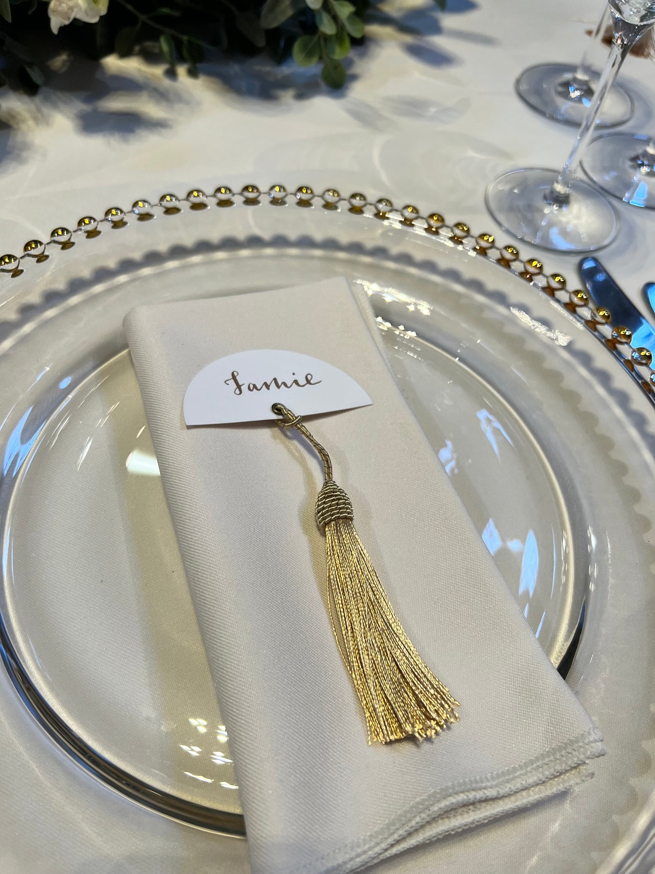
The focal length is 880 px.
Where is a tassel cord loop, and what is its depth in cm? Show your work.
Location: (301, 429)
Opposite edges: (276, 404), (331, 478)
Size in the image = sqrt((331 - 276)^2 + (478 - 404)^2) = 92 px
Physical size ≈ 3.4 cm
Distance = focal length * physical size / size in the image = 880 * 3.4 / 92 = 32.5 cm
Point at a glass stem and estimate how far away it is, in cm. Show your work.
Location: (589, 122)
Opposite edges: (555, 203), (640, 28)
Size in the image = sqrt((640 - 555)^2 + (203 - 28)^2) = 195 px
Physical size ≈ 9.3 cm
Distance = focal length * physical size / size in the image = 880 * 9.3 / 195 = 42.0 cm
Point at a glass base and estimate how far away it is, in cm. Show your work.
Location: (552, 217)
Opposite edges: (487, 191), (615, 231)
Size in the image = sqrt((615 - 487)^2 + (231 - 191)^2) = 134 px
Physical size ≈ 6.9 cm
Distance = focal length * physical size / size in the image = 880 * 6.9 / 134 = 45.3 cm
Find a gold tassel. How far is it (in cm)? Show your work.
Location: (372, 624)
Opposite edges: (280, 404), (419, 739)
Size in the image = sqrt((419 - 280)^2 + (739 - 404)^2) = 363 px
Physical size ≈ 11.5 cm
Distance = focal length * physical size / size in the image = 880 * 11.5 / 363 = 27.9 cm
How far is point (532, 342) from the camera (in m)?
0.37
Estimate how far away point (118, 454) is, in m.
0.34
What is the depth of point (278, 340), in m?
0.35
